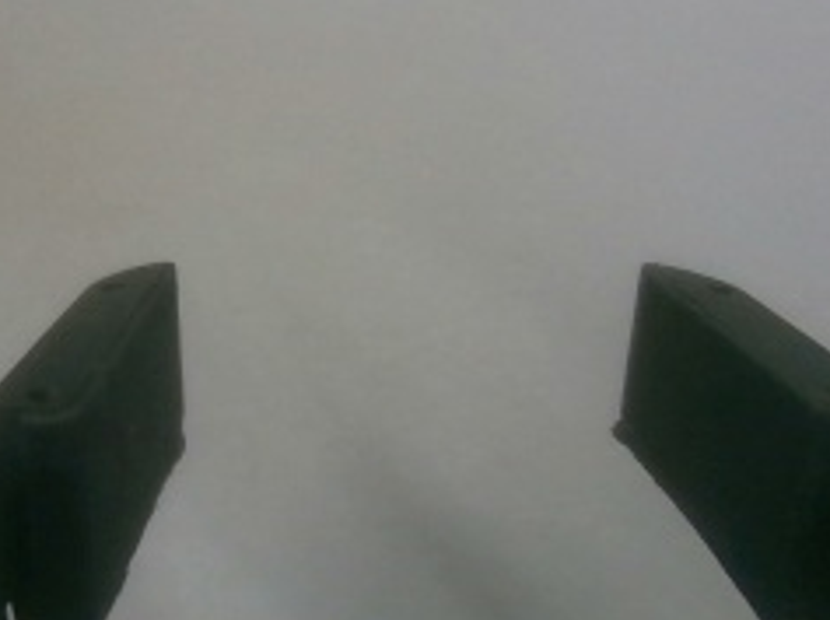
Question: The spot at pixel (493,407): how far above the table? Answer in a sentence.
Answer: Relative to the table, the height of the spot at pixel (493,407) is 0 mm.

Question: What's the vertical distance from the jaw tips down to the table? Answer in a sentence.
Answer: To bring its tips level with the table, the hand must descend 60 mm.

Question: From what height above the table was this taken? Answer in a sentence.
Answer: The lens's height over the table is 155 mm.

